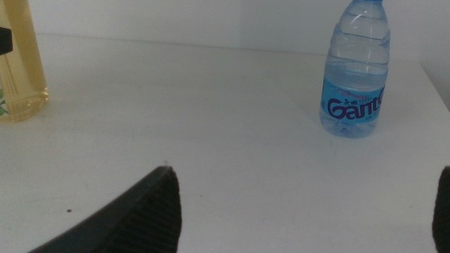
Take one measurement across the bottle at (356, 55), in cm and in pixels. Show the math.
Actual size: about 6.1 cm
Endpoints: (328, 50), (388, 62)
Size in pixels = sqrt((388 - 328)^2 + (62 - 50)^2) = 61 px
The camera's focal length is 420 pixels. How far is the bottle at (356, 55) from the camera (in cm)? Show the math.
Distance = focal length * actual size / size in pixels = 420 * 6.1 / 61 = 42.0 cm
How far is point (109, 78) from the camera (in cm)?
52.5
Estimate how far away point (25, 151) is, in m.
0.385
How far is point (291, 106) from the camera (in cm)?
49.7
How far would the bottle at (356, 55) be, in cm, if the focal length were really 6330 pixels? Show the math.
Distance = focal length * actual size / size in pixels = 6330 * 6.1 / 61 = 633.0 cm
